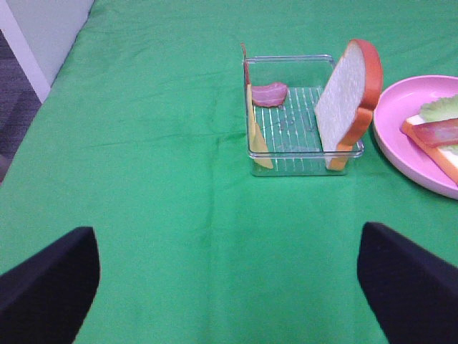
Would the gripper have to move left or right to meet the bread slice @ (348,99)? Right
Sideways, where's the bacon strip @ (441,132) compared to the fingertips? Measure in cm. Right: 26.7 cm
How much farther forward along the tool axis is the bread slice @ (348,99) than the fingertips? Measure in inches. Around 11.4 in
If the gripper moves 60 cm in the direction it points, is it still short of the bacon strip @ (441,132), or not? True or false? False
